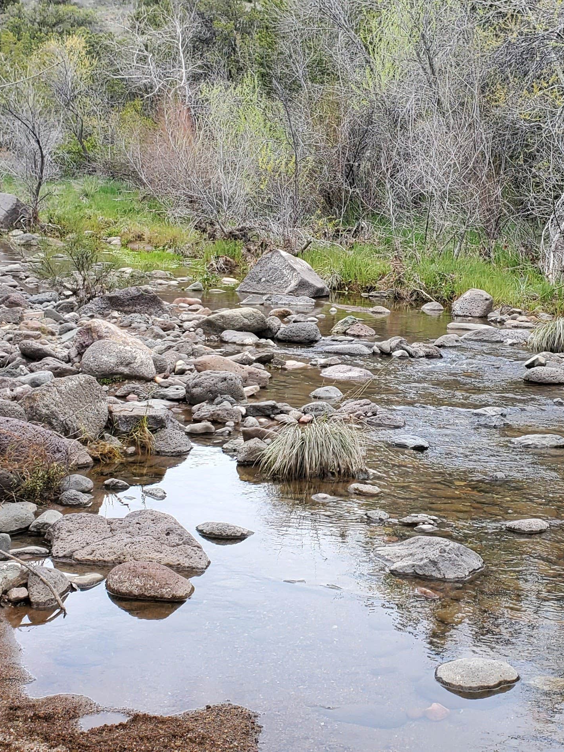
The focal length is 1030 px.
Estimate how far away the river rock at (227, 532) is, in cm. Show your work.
Opposite edges: (196, 530), (252, 532)
Real size: about 31.4 cm
Apparent size = sqrt((252 - 196)^2 + (532 - 530)^2) = 56 px
Depth = focal length * real size / apparent size = 1030 * 31.4 / 56 = 577.5 cm
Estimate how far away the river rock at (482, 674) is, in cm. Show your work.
Opposite edges: (435, 674), (518, 674)
Real size: about 32.7 cm
Apparent size = 518 - 435 = 83 px
Depth = focal length * real size / apparent size = 1030 * 32.7 / 83 = 405.8 cm
